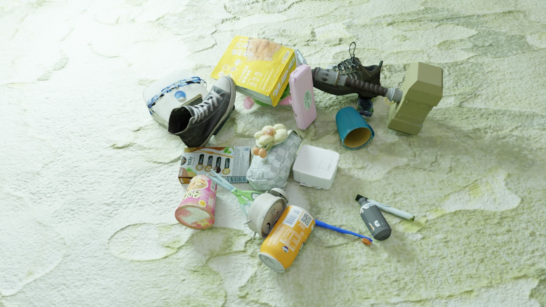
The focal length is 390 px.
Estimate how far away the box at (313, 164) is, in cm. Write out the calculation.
Edge pixels: (293, 163), (336, 173)
Real size ≈ 11.6 cm
Apparent size = sqrt((336 - 293)^2 + (173 - 163)^2) = 44 px
Depth = focal length * real size / apparent size = 390 * 11.6 / 44 = 102.8 cm
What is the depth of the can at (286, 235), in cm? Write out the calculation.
Edge pixels: (306, 210), (268, 267)
Real size ≈ 15.7 cm
Apparent size = sqrt((306 - 268)^2 + (267 - 210)^2) = 69 px
Depth = focal length * real size / apparent size = 390 * 15.7 / 69 = 88.7 cm
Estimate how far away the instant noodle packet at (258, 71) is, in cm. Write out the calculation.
Edge pixels: (223, 54), (289, 90)
Real size ≈ 22.1 cm
Apparent size = sqrt((289 - 223)^2 + (90 - 54)^2) = 75 px
Depth = focal length * real size / apparent size = 390 * 22.1 / 75 = 114.9 cm
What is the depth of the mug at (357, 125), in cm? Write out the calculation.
Edge pixels: (338, 111), (364, 145)
Real size ≈ 12.1 cm
Apparent size = sqrt((364 - 338)^2 + (145 - 111)^2) = 43 px
Depth = focal length * real size / apparent size = 390 * 12.1 / 43 = 109.7 cm
